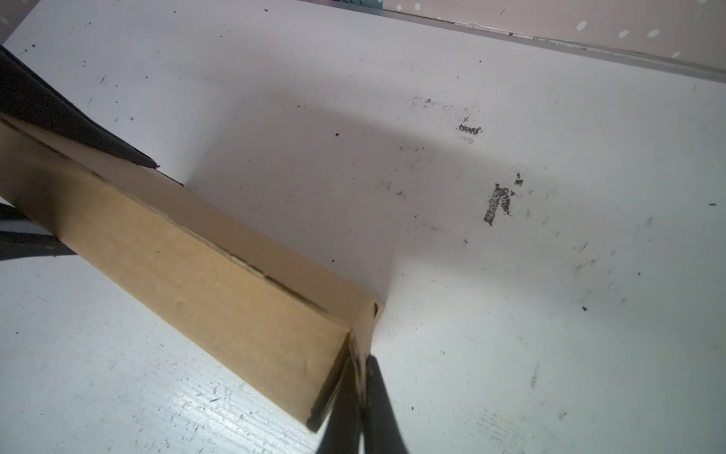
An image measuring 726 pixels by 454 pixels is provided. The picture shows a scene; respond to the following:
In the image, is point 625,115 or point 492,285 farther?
point 625,115

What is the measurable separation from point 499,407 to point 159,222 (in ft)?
0.959

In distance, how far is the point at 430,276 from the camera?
0.268 metres

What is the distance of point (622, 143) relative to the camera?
28.9cm

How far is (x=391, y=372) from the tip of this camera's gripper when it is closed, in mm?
176

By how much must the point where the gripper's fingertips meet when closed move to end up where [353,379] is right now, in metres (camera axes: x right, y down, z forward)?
(-0.002, -0.005, -0.015)

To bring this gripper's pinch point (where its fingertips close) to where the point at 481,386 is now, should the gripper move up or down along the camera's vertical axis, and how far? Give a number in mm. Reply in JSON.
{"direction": "down", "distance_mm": 91}

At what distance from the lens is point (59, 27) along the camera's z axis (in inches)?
16.96

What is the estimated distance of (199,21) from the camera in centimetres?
40.5

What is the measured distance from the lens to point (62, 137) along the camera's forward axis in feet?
0.416

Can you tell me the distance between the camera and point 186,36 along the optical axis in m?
0.399

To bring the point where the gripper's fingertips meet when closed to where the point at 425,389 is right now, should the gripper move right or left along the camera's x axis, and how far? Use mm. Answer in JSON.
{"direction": "right", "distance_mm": 61}

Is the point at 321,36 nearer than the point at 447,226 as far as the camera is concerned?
No

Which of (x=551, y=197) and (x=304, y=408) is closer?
(x=304, y=408)

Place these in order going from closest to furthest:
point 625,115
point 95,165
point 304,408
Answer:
point 304,408 → point 95,165 → point 625,115

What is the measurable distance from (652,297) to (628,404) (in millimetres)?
96

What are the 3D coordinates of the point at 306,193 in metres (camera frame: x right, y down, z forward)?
(-0.066, -0.034, 0.306)

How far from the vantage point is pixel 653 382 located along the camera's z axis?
22.6 cm

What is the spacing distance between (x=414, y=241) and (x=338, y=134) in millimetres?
158

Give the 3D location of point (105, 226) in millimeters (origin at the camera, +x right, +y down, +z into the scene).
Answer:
(-128, 2, 127)

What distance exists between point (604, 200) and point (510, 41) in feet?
0.738

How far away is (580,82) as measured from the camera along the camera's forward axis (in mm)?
315

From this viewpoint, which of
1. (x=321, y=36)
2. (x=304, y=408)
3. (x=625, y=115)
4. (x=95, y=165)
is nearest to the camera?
(x=304, y=408)

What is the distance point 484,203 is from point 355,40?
0.280 metres

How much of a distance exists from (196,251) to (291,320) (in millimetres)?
55

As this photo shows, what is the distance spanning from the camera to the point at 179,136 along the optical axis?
1.136 ft

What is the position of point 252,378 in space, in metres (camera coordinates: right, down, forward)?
(-0.044, 0.059, 0.104)
